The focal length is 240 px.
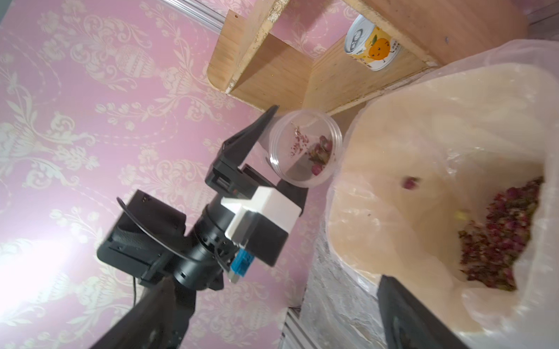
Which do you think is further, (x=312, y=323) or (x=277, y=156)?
(x=312, y=323)

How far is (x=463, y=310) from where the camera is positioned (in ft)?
0.579

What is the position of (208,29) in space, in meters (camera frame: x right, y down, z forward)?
(-0.219, -0.415, 0.691)

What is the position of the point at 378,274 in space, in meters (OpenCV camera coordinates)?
(0.098, 0.091, 0.244)

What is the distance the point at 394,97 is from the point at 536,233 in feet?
0.613

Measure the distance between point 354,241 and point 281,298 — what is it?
59.8 centimetres

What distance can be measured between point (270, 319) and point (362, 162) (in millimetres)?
657

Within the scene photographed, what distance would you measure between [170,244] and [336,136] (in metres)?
0.200

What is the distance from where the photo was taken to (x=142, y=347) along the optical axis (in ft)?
0.269

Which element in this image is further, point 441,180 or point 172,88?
point 172,88

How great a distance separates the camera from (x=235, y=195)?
0.237 metres

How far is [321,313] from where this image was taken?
2.217 feet

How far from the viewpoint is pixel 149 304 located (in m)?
0.082

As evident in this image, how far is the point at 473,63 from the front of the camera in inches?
8.20

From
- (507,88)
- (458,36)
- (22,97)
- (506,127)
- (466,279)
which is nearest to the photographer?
(507,88)

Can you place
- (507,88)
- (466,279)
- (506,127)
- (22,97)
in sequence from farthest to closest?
(22,97), (466,279), (506,127), (507,88)

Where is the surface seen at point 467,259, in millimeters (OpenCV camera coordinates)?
(302, 126, 397)

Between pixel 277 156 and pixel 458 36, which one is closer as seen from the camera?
pixel 277 156

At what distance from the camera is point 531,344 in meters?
0.148

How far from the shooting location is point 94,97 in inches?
23.18

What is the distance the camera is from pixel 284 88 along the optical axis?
63.5cm

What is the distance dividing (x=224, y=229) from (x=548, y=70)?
0.285 meters

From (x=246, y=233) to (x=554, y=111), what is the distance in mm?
217
